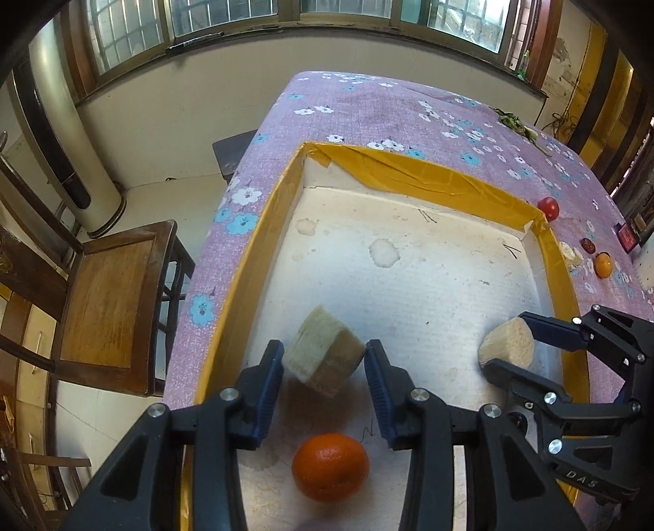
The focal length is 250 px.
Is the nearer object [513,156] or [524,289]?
[524,289]

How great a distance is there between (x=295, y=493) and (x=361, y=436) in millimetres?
48

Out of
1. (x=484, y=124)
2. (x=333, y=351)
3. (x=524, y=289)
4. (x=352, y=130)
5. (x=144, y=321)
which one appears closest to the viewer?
(x=333, y=351)

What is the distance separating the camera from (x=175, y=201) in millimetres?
1276

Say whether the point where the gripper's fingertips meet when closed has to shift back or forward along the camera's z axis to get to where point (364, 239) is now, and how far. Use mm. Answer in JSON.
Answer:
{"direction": "forward", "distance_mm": 45}

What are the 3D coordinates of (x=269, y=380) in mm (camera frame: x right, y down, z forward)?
(-20, 38, 89)

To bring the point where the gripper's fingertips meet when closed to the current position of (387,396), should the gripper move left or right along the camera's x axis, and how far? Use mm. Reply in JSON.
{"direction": "right", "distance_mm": 22}

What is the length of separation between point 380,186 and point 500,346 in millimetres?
148

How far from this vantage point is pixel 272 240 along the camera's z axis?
0.477 ft

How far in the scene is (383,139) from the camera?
264mm

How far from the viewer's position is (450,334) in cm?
14.4

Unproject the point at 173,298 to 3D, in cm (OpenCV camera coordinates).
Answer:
(-39.1, 4.6, 57.3)

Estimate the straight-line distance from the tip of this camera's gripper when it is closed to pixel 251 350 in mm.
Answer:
40

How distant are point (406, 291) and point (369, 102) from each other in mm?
328

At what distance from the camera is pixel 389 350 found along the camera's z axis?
13.8 centimetres

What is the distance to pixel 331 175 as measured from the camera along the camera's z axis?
18.7 cm

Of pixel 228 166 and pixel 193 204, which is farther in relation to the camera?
pixel 193 204

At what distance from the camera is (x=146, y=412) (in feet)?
0.199

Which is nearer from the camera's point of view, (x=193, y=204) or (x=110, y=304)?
(x=110, y=304)

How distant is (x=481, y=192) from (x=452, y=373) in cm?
14.8

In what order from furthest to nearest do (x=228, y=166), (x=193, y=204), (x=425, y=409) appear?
(x=193, y=204)
(x=228, y=166)
(x=425, y=409)

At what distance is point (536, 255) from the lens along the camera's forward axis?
17.0cm

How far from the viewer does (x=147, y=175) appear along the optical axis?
1.302 meters

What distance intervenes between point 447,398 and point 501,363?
38 mm

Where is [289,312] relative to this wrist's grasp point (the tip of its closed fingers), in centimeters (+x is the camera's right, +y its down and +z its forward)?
(-1.9, -1.6, 1.4)

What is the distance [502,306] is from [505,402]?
73mm

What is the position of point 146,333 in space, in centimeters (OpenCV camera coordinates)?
(-35.5, 10.5, 40.9)
